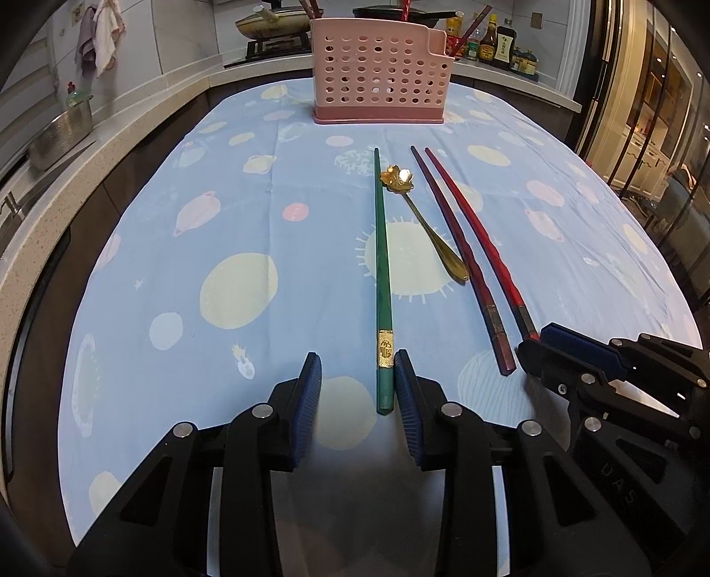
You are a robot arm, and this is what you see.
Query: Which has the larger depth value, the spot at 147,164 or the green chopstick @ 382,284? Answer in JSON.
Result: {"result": "spot at 147,164"}
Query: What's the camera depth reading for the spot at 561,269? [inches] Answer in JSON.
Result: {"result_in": 6.6}
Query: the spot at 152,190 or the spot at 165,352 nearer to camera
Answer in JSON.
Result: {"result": "spot at 165,352"}
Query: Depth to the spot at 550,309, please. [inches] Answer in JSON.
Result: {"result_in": 5.8}
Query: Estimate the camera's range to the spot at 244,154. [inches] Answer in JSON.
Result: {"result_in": 10.0}
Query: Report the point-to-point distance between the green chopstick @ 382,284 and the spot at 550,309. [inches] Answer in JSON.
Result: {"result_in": 4.5}
